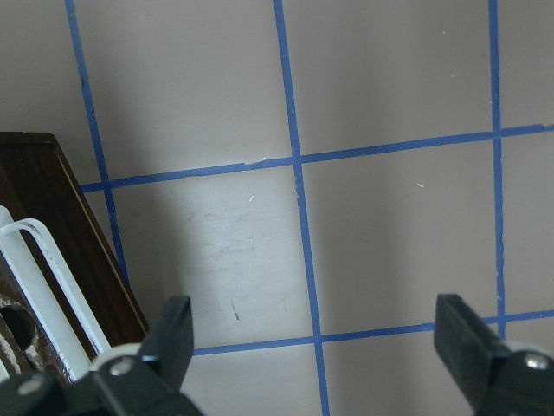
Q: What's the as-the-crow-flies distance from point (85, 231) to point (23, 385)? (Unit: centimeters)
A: About 42 cm, straight-line.
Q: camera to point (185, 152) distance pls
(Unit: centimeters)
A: Its depth is about 49 cm.
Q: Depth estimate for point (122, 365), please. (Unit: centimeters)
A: The camera is 10 cm from point (122, 365).
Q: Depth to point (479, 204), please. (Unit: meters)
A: Roughly 0.49 m from the viewpoint.
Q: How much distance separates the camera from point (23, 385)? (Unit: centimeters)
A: Somewhere near 9 cm.
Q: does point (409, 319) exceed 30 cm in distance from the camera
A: Yes.
